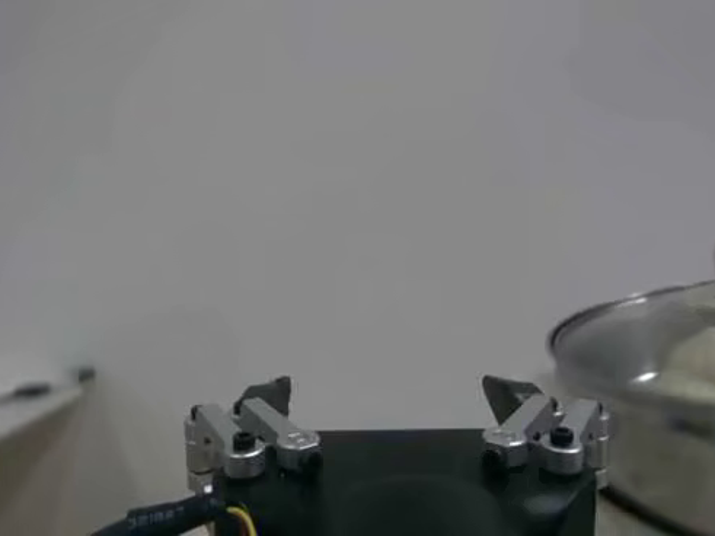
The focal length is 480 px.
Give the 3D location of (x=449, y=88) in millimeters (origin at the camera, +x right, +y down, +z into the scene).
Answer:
(110, -216, 574)

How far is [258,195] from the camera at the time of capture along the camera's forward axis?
58.5cm

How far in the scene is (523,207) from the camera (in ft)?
1.90

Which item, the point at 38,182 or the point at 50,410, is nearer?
the point at 50,410

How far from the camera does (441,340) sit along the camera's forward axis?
1.934 ft

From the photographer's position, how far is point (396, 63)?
0.57 m

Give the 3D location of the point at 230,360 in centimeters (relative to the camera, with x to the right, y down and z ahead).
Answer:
(-15.7, 11.5, 59.4)

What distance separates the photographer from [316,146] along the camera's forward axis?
581 millimetres

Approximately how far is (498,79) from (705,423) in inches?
18.66

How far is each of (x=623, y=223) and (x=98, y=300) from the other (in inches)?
25.73

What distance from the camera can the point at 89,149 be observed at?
1.921 ft

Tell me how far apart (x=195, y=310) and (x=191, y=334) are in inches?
1.16

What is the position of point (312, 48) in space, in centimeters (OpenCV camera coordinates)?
(-5.4, -26.2, 57.4)

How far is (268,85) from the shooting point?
57.8cm

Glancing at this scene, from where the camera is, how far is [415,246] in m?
0.58

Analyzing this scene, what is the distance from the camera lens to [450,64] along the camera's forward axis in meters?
0.57

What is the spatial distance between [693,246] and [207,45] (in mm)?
638

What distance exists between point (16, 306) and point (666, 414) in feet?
2.24

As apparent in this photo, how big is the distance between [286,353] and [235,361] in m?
0.06

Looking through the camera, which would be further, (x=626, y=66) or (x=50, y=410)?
(x=626, y=66)
